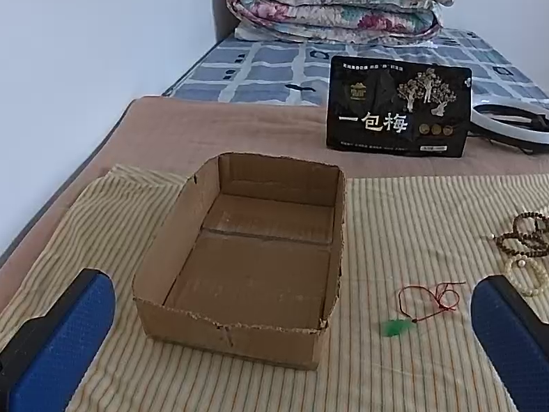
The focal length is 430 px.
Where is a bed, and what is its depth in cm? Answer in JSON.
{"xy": [175, 137], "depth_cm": 72.2}
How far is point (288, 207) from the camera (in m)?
0.543
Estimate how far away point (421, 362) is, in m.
0.341
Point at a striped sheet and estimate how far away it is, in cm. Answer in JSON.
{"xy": [428, 410], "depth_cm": 29.5}
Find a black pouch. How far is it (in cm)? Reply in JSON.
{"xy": [399, 115], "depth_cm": 67.1}
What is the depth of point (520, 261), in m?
0.443
